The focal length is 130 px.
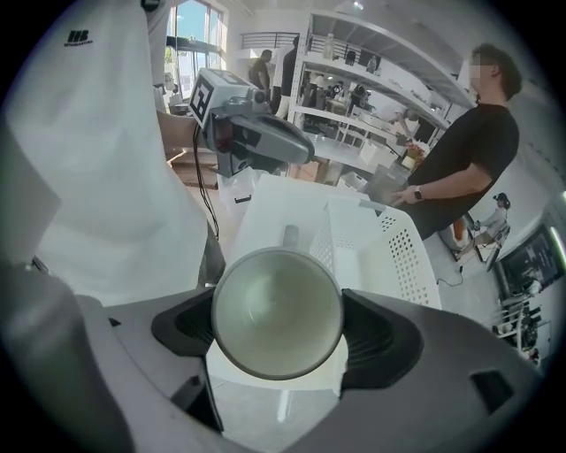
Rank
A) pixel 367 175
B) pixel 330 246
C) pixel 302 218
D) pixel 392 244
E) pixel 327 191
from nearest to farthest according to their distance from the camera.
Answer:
pixel 330 246, pixel 392 244, pixel 302 218, pixel 327 191, pixel 367 175

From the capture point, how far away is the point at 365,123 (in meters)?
0.94

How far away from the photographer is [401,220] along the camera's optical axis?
300 mm

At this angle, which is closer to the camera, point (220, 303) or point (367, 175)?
point (220, 303)

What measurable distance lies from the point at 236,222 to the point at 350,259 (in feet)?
4.21

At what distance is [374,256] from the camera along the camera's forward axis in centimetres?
39.9

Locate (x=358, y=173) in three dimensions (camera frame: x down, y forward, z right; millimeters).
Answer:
(-698, 1616, 1051)

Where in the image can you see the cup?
(277, 311)

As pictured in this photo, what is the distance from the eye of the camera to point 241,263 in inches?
2.87

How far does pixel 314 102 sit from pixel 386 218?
122.3 cm

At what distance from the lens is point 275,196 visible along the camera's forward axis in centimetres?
59.4

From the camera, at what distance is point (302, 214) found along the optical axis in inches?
21.65

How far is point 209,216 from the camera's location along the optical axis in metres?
1.48

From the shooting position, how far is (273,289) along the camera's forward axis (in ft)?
0.24

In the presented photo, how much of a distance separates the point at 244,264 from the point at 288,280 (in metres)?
0.03

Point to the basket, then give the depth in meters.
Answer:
(389,249), 0.342 meters

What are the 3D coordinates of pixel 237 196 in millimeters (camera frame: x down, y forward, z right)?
(-286, 1309, -450)

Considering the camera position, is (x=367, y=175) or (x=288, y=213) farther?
(x=367, y=175)

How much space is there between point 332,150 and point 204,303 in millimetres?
1656
